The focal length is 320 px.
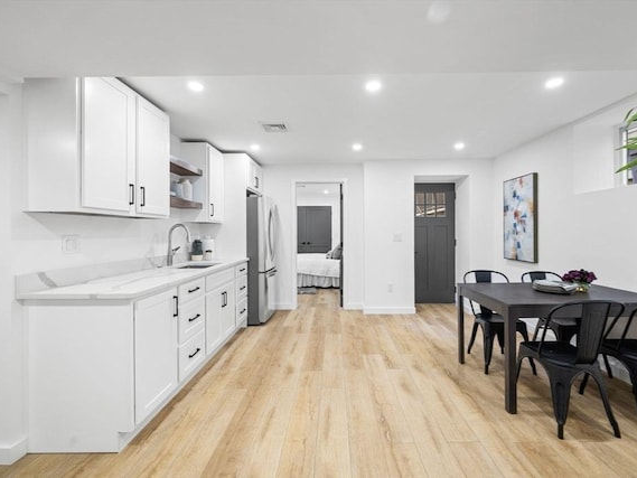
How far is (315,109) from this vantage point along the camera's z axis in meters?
2.96

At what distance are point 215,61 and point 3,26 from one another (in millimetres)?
864

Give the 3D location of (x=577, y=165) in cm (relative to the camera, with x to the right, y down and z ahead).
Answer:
(271, -77, 325)

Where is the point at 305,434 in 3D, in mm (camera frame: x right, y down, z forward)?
(-81, 1237, 2044)

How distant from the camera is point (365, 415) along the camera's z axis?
7.31 ft

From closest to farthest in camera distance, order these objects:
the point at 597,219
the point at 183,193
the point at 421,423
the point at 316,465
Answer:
the point at 316,465 → the point at 421,423 → the point at 597,219 → the point at 183,193

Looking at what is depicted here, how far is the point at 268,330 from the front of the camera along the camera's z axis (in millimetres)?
4240

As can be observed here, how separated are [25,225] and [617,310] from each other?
12.9 ft

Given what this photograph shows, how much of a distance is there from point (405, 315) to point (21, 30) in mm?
4811

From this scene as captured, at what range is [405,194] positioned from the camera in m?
5.01

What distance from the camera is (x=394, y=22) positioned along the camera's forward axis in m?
1.38

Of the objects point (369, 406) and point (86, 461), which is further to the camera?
point (369, 406)

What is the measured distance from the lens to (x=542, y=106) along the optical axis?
288 cm

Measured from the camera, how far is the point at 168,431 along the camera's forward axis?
2.14 meters

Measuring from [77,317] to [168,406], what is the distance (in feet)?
3.18

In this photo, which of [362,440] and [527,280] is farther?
[527,280]

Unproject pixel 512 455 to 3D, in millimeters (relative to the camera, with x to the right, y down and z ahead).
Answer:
(1112, 1238, 1796)

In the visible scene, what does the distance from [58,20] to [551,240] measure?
177 inches

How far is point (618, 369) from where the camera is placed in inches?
106

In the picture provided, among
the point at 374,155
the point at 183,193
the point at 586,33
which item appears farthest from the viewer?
the point at 374,155

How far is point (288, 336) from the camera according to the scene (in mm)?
3985

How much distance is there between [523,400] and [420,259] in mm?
3464

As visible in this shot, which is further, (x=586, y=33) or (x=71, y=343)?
(x=71, y=343)
